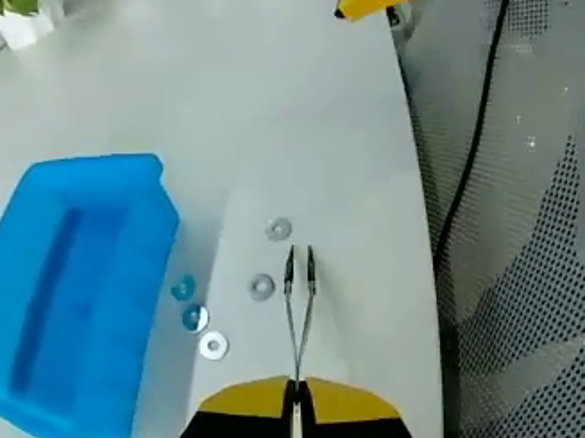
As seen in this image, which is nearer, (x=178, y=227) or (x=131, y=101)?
(x=178, y=227)

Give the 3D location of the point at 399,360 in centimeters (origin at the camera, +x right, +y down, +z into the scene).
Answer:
(5.6, 7.5, 18.4)

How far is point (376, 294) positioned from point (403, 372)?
0.047m

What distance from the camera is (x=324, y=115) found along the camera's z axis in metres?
0.291

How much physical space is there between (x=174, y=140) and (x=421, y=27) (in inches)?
9.47

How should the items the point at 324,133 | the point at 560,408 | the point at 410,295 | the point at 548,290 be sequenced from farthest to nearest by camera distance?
1. the point at 324,133
2. the point at 410,295
3. the point at 548,290
4. the point at 560,408

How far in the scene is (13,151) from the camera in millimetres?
338

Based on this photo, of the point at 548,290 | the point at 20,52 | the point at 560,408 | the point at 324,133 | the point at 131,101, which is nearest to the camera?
the point at 560,408

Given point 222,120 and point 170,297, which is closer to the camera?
point 170,297

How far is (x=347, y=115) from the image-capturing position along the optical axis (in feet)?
0.943

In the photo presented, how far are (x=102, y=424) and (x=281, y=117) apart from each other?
25.1 cm

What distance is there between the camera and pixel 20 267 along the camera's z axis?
0.218 m

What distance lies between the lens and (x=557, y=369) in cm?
14.1

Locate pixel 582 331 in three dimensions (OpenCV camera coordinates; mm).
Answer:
(138, 57, 137)

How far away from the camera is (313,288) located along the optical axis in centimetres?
21.3

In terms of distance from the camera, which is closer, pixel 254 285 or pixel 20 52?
pixel 254 285

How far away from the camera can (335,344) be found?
194 mm

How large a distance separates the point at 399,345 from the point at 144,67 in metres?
0.377

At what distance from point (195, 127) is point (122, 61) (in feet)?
0.626

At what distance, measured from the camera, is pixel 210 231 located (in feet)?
0.801

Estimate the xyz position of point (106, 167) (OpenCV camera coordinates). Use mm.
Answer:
(-119, -32, 220)

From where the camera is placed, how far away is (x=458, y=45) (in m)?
0.255

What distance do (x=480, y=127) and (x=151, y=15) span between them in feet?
1.537
